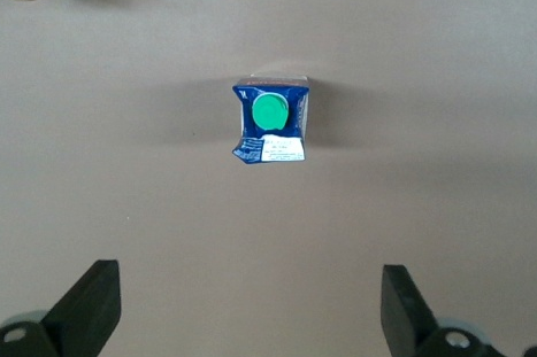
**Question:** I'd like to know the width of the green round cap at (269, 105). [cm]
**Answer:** 3.1

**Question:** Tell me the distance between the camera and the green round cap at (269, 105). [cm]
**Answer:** 39.2

